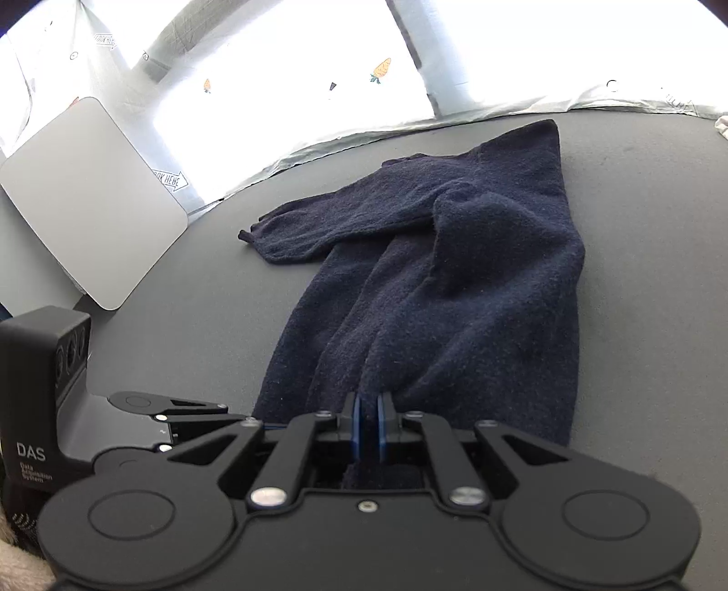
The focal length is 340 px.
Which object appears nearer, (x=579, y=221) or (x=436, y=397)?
(x=436, y=397)

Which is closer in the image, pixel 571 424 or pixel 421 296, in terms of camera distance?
pixel 571 424

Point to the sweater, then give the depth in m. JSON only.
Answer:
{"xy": [478, 296], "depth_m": 0.214}

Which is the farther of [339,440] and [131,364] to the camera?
[131,364]

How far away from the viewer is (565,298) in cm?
17.1

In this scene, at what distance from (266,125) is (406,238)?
2.169 feet

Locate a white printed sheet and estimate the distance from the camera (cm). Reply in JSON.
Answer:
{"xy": [319, 91], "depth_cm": 62.2}

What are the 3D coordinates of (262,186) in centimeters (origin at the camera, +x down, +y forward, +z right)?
(-32.6, 78.9, -27.9)

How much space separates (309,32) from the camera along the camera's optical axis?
499mm

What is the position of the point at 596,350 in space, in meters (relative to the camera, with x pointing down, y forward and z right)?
(0.024, 0.191, 0.151)

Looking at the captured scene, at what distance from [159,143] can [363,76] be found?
656mm

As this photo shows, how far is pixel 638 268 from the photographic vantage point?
0.695ft

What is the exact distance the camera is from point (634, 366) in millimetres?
170

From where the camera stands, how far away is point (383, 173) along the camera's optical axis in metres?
0.440

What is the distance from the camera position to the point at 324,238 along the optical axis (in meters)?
0.385

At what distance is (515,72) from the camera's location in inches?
17.71

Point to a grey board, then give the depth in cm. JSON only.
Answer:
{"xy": [91, 200], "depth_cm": 63.4}

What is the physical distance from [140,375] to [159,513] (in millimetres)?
506

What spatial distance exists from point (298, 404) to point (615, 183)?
39.3 cm

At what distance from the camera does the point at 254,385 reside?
0.303 metres
